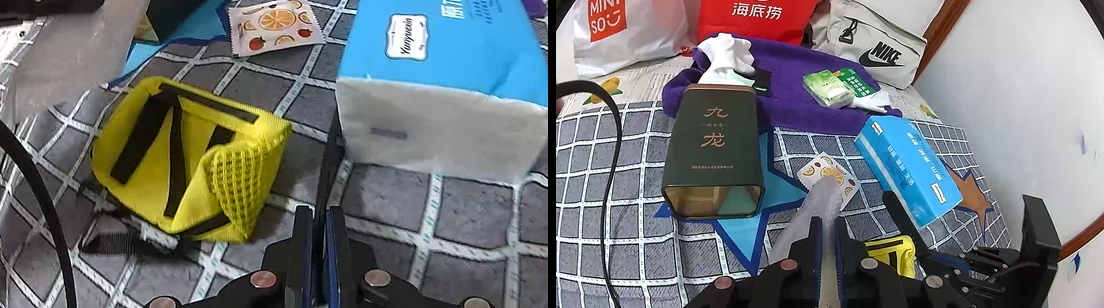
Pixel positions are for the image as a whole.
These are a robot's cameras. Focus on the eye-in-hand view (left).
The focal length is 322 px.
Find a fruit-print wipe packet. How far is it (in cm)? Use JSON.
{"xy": [274, 27], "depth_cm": 21.8}
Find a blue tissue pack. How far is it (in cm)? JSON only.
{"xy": [446, 50], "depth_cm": 10.9}
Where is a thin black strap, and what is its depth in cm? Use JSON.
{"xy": [328, 165], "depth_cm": 14.6}
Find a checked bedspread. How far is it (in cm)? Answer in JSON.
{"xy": [492, 248], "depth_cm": 11.7}
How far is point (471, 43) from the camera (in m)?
0.110
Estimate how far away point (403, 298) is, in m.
0.069
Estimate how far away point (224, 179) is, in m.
0.123
